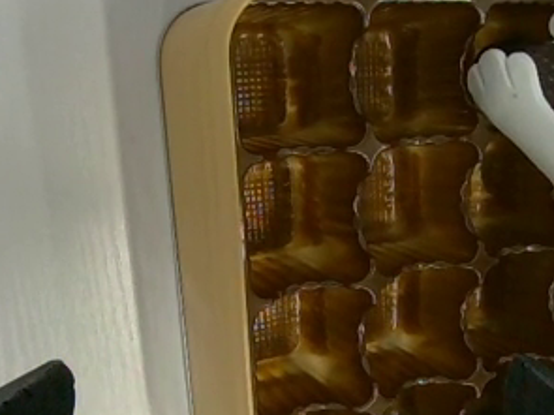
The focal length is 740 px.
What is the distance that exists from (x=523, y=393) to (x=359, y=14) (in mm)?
129

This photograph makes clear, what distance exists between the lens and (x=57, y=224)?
0.244m

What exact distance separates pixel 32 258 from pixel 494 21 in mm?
171

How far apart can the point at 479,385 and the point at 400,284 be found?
4.8 centimetres

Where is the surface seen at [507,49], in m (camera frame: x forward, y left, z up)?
(0.248, -0.077, 0.052)

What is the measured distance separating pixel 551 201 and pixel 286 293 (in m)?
0.114

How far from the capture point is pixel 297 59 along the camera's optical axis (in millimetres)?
252

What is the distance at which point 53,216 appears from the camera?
0.797 feet

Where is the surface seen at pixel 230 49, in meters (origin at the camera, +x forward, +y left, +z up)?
(0.199, 0.012, 0.041)

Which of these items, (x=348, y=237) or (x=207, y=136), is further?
(x=348, y=237)

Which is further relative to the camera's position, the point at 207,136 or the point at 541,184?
the point at 541,184

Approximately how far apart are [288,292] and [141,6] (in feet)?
0.342

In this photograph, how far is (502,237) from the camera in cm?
27.5

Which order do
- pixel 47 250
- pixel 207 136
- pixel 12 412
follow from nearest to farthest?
pixel 12 412, pixel 207 136, pixel 47 250

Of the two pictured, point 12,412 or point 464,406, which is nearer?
point 12,412

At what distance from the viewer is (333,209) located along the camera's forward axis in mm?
252

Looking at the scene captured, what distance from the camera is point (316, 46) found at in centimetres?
24.4

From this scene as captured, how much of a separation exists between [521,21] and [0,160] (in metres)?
0.177

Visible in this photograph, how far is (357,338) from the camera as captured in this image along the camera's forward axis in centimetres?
25.1

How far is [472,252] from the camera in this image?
0.265 meters

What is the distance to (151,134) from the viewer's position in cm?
25.3

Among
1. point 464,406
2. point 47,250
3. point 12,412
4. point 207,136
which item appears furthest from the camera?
point 464,406

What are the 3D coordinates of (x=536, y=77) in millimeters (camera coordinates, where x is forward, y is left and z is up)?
(234, -82, 40)
